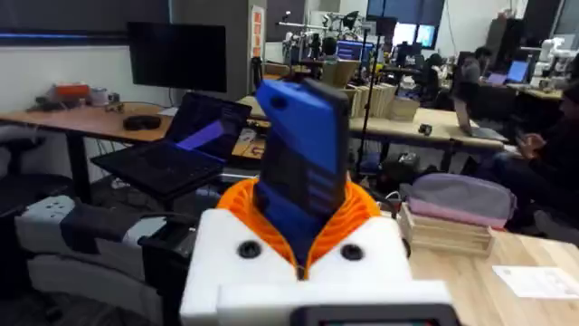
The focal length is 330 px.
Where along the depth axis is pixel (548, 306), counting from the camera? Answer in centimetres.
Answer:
Around 61.5 cm
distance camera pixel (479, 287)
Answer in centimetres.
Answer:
Around 64.4 cm
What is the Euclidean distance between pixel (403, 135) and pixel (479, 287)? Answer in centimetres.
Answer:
Around 134.4 cm
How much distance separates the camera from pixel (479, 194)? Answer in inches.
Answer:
Around 27.7 in
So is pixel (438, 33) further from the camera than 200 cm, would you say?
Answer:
Yes
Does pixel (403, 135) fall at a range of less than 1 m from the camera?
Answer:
No
